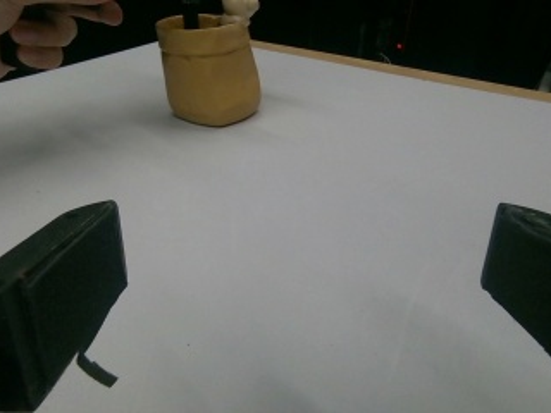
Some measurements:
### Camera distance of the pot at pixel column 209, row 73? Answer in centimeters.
around 29.4 cm

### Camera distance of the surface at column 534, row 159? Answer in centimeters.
around 26.2 cm

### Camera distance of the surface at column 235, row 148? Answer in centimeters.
around 28.8 cm

